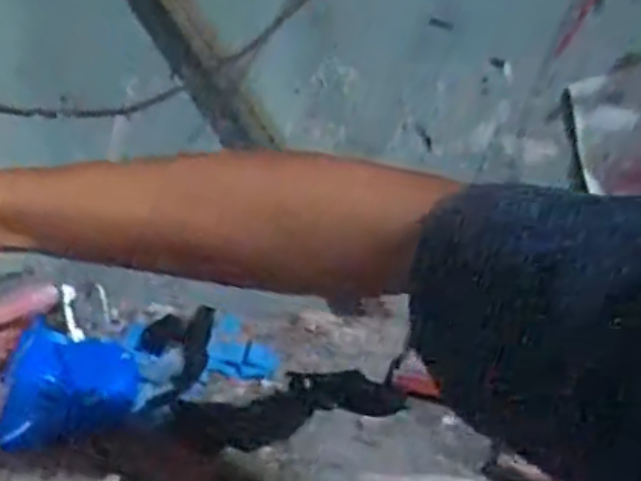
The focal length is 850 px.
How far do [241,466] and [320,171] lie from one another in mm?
352

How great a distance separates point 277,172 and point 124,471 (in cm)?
35.9

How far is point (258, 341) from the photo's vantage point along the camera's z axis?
0.84 m

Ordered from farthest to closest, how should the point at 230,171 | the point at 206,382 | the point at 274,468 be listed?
the point at 206,382 → the point at 274,468 → the point at 230,171

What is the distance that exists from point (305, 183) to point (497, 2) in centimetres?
62.7

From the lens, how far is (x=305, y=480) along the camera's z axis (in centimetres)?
69.4

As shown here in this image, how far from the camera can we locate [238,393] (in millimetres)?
789

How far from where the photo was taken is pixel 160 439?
72.6cm

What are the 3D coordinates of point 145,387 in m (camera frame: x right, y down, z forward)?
(-0.160, 0.134, 0.765)

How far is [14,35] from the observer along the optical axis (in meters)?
1.00

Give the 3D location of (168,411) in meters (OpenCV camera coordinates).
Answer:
(-0.137, 0.154, 0.751)

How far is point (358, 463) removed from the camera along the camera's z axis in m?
0.71

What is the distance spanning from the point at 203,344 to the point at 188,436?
0.11m

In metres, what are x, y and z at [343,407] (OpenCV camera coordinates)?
(0.021, 0.151, 0.771)

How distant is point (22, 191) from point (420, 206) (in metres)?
0.20

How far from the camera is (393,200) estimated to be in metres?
0.44

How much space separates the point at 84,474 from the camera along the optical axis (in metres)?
0.69

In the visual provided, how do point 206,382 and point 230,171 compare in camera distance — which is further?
point 206,382

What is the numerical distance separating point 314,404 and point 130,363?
175mm

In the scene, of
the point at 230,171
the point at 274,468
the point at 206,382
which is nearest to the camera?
the point at 230,171

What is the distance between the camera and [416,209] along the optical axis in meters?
0.45

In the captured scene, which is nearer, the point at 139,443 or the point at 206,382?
the point at 139,443
